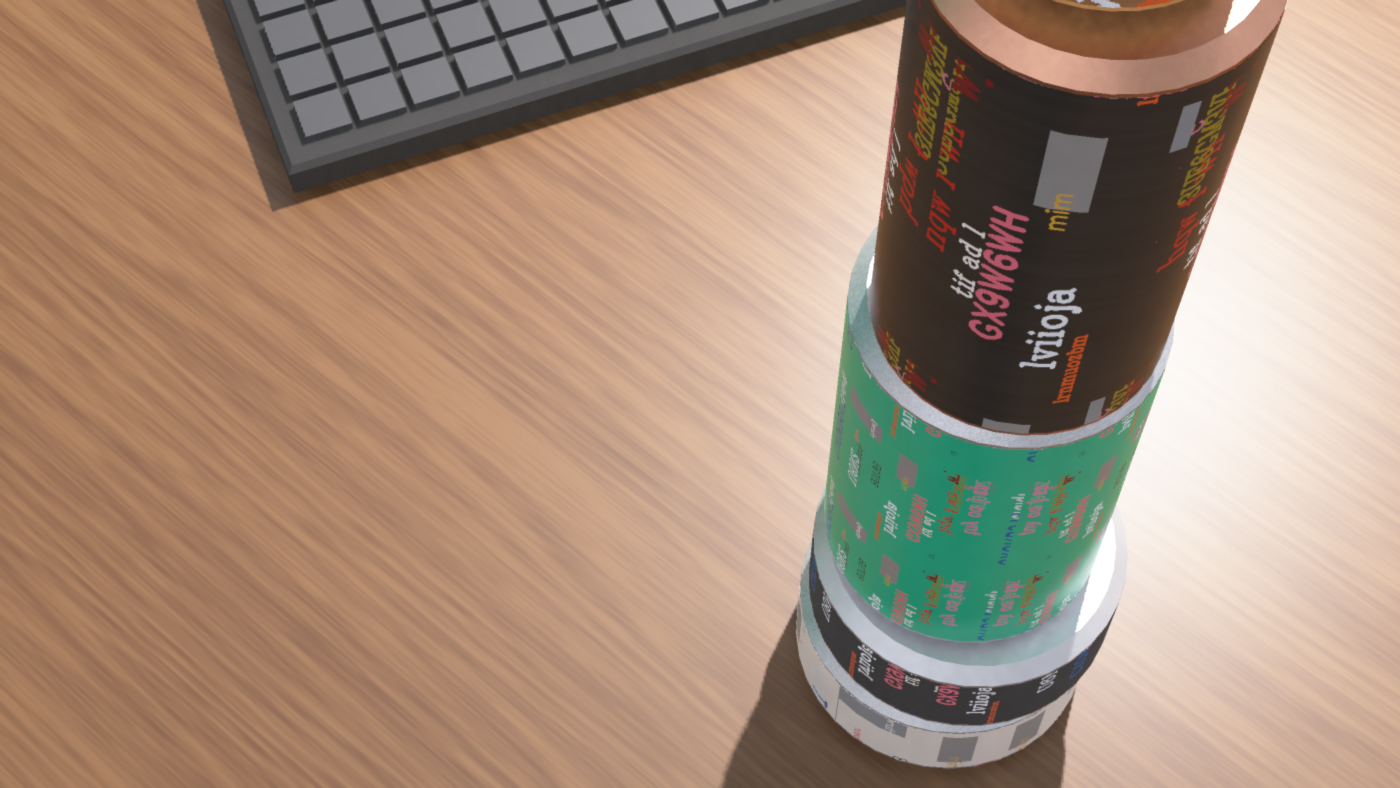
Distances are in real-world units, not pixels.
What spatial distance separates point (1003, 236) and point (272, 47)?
0.398m

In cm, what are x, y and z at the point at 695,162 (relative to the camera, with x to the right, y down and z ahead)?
(-0.2, -7.9, 71.7)

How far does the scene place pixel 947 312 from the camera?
42.1 cm

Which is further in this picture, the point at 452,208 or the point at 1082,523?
the point at 452,208

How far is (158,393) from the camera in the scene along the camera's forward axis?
669mm

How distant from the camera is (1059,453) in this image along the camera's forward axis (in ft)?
1.510

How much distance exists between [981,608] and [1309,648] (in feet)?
0.490

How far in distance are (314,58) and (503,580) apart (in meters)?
0.204

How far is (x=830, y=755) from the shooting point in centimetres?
60.6

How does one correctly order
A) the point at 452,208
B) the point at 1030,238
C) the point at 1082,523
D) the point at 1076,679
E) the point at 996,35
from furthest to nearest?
the point at 452,208 → the point at 1076,679 → the point at 1082,523 → the point at 1030,238 → the point at 996,35

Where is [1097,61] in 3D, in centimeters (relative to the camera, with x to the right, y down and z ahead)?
(6.6, -5.6, 35.0)

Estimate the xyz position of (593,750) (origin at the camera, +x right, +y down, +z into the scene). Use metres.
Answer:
(-0.031, 0.103, 0.607)

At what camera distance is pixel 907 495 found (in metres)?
0.490

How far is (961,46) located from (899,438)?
0.133 meters

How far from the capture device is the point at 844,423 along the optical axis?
0.502 m

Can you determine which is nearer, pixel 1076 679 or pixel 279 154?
pixel 1076 679

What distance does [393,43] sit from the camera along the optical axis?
0.722 meters

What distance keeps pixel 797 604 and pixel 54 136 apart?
30.8cm

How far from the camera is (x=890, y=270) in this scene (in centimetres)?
43.4

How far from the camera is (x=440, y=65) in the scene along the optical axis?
717mm

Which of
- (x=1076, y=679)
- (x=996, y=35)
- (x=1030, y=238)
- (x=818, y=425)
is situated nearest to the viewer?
(x=996, y=35)

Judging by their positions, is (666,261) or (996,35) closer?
(996,35)

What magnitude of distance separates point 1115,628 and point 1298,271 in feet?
0.489
